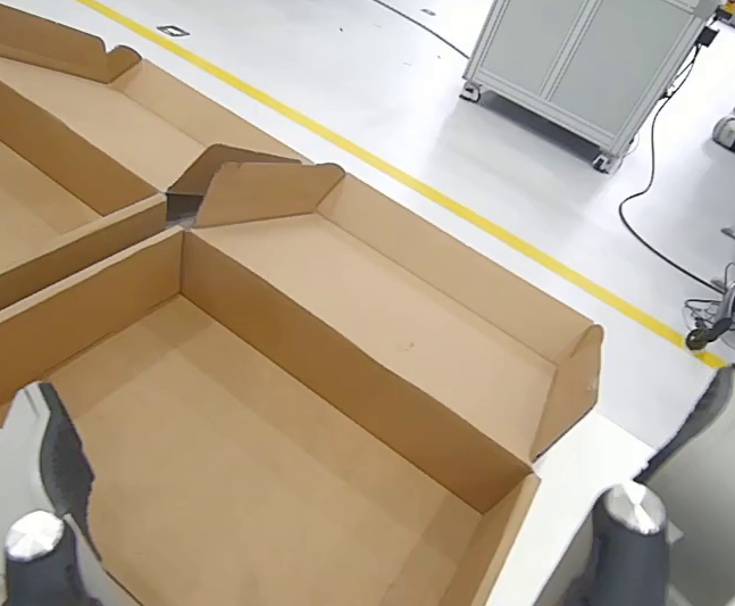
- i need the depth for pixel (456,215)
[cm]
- 189.9 cm.
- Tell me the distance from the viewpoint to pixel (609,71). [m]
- 2.328 m.
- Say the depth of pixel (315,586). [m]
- 0.323 m.
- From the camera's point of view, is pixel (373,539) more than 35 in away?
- No.
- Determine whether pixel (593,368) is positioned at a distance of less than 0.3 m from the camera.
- No.
